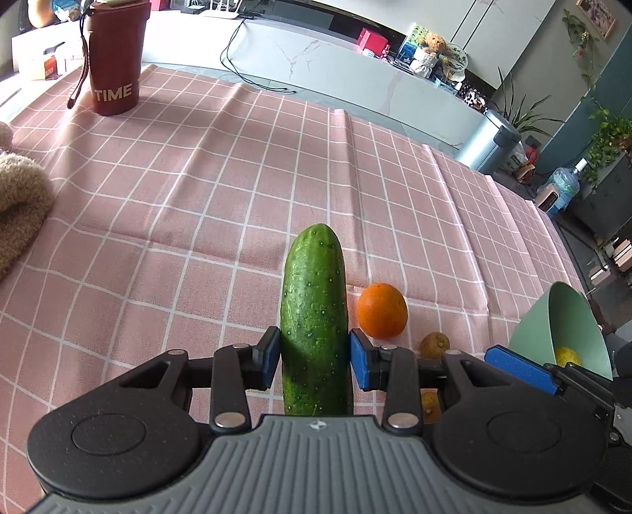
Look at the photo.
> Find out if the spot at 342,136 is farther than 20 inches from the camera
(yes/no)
no
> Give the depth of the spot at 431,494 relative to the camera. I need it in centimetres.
The distance from the camera to the spot at 431,494 is 3.8 centimetres.
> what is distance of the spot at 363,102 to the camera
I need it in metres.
The distance between the lens and the spot at 363,102 is 1.469 metres.
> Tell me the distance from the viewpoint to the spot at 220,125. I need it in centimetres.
In this image, the depth of the spot at 220,125 is roughly 32.2 centimetres.
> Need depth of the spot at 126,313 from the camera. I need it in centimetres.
From where the picture was taken, the spot at 126,313 is about 17.4 centimetres away.
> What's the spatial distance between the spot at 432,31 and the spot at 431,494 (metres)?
In the real scene, the spot at 432,31 and the spot at 431,494 are separated by 1.981 metres, point to point.
